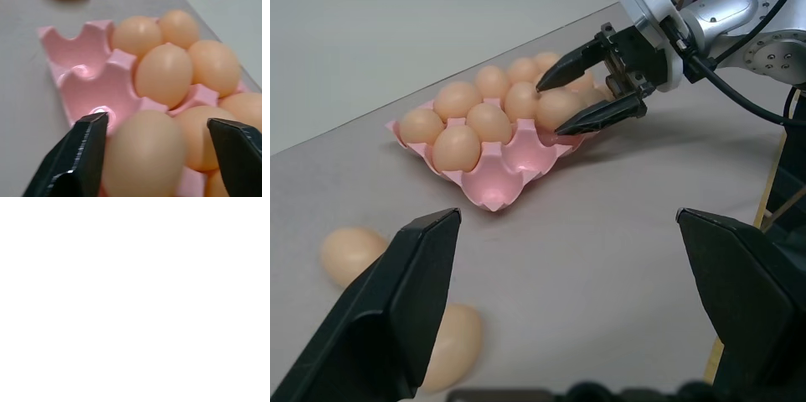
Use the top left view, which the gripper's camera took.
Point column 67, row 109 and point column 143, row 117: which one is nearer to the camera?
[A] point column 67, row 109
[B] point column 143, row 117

[B]

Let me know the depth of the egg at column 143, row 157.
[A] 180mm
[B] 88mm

[B]

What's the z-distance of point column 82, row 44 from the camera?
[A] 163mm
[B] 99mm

[A]

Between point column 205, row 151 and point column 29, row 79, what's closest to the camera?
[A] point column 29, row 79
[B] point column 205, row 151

[B]

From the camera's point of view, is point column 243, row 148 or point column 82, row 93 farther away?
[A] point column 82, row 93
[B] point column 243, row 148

[A]

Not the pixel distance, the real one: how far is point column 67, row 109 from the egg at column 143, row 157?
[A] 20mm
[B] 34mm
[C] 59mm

[C]

